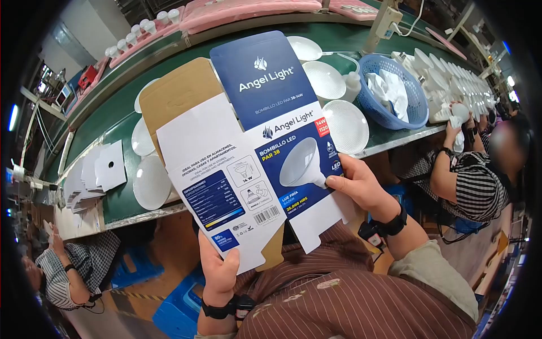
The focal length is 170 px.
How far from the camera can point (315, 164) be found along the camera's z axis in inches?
10.01

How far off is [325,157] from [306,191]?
0.060 m

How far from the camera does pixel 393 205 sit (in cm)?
25.0

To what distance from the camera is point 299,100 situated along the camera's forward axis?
230 millimetres

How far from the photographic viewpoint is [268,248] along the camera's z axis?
0.846 ft

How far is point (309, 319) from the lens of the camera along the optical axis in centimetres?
16.4

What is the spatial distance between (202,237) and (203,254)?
27 mm

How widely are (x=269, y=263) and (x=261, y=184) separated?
140 mm

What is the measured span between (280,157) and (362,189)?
13.6 centimetres

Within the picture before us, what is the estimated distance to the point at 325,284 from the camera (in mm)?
226

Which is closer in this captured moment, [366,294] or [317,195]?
[366,294]

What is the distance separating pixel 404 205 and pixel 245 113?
0.930 m

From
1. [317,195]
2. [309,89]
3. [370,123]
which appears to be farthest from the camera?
[370,123]

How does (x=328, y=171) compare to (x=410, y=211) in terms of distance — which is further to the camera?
(x=410, y=211)

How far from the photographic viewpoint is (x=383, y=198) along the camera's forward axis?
0.805ft

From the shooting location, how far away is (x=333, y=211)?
10.83 inches

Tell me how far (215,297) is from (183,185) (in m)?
0.193

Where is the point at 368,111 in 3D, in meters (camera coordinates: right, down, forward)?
(0.292, -0.189, 0.439)

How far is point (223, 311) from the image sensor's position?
0.813ft

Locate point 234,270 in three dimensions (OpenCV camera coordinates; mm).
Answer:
(-53, 136, 216)

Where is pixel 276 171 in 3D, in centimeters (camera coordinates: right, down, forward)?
(0.6, -0.5, 23.6)

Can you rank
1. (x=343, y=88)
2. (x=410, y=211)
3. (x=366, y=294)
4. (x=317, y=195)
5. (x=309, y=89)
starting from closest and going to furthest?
(x=366, y=294) < (x=309, y=89) < (x=317, y=195) < (x=343, y=88) < (x=410, y=211)
